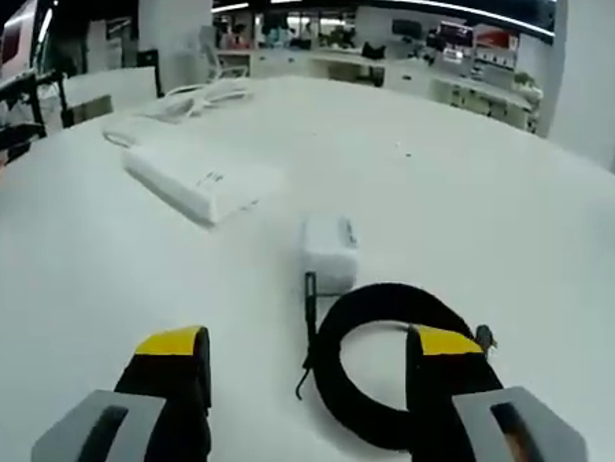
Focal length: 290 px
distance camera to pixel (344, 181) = 12.1 in
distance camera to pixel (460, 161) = 15.1 in
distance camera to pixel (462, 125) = 23.0 in
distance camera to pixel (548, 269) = 7.6 in
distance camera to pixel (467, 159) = 15.5 in
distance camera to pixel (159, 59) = 136.0 in
